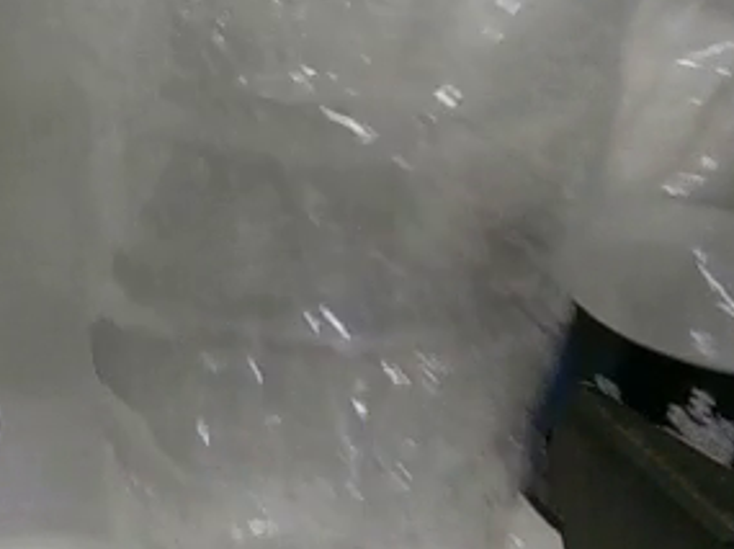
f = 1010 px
what is distance of pixel x=709, y=475 to the camera
=> Around 106 millimetres.
In this picture, how far from the camera is pixel x=3, y=65?
=> Around 137 millimetres.
For this image, determine the depth of pixel x=158, y=81.
=> Around 143 millimetres.
What's farther from the viewpoint: pixel x=302, y=439 or pixel x=112, y=163?
=> Pixel x=302, y=439.
depth from camera for pixel x=333, y=359
=> Around 171 millimetres.
